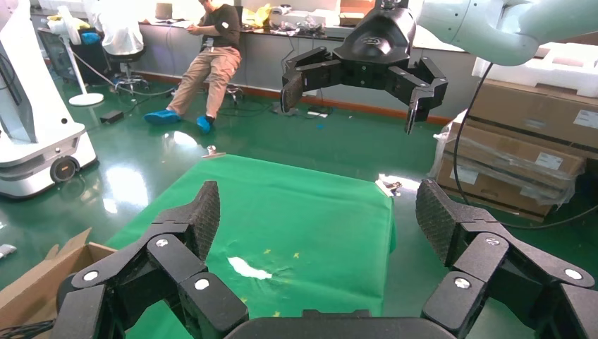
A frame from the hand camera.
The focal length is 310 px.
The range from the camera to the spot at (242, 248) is 66.6 centimetres.
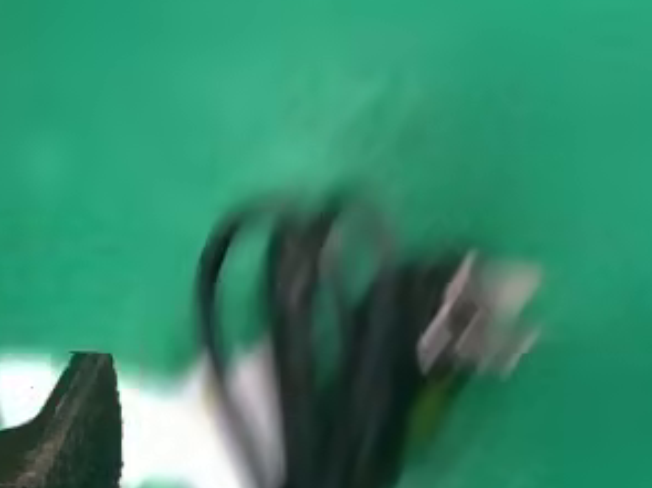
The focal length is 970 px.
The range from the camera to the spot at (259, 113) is 28.6 centimetres.
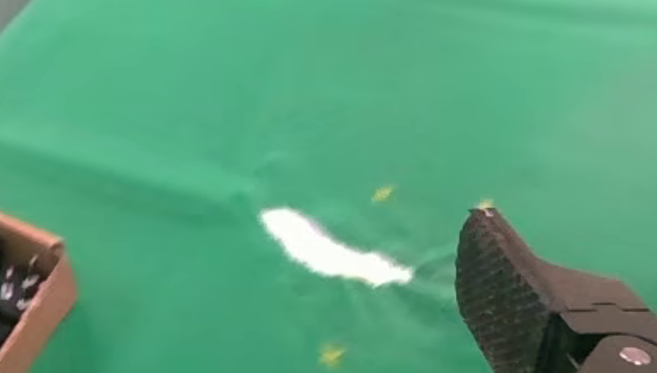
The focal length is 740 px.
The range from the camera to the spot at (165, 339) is 41.5 centimetres.
